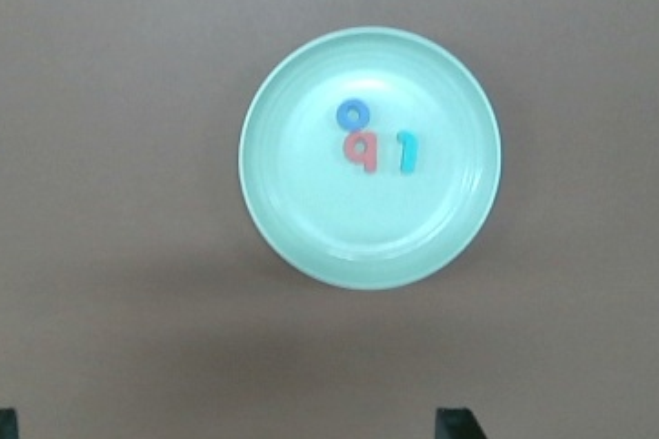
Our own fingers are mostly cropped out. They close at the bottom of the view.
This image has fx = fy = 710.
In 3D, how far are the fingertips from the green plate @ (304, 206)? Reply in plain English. It's 38.8 cm.
